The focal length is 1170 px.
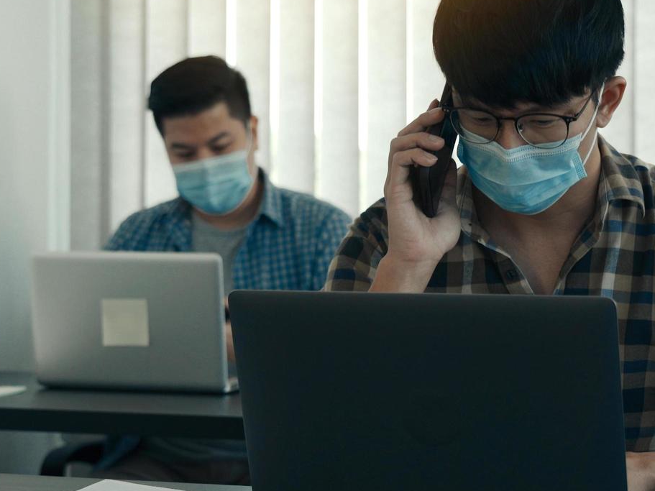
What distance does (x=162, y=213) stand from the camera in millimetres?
2918

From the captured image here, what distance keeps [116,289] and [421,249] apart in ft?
3.20

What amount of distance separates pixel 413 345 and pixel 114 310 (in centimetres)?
147

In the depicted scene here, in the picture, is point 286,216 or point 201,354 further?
point 286,216

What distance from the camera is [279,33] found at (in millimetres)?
3373

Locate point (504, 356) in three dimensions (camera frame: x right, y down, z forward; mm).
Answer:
(148, 92, 974)

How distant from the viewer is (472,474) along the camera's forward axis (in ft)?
3.32

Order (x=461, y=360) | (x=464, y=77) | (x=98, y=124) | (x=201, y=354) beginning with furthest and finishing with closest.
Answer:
1. (x=98, y=124)
2. (x=201, y=354)
3. (x=464, y=77)
4. (x=461, y=360)

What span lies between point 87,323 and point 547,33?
1.33m

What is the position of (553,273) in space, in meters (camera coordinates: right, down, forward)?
(0.31, 0.04, 1.59)

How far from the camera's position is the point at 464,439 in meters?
1.00

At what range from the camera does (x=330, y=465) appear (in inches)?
41.7

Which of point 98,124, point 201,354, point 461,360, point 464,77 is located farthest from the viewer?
point 98,124

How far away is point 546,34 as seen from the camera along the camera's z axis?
140 cm

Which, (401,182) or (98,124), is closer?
(401,182)

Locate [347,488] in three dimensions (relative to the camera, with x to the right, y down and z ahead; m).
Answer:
(0.02, 0.22, 1.06)

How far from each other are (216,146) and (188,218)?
233 millimetres

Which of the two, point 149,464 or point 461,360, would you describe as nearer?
point 461,360

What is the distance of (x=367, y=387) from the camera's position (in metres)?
1.02

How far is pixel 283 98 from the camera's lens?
11.0 ft

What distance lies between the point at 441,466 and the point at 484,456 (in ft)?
0.13

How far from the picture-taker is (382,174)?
3.28 m

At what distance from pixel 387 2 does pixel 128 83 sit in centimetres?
81
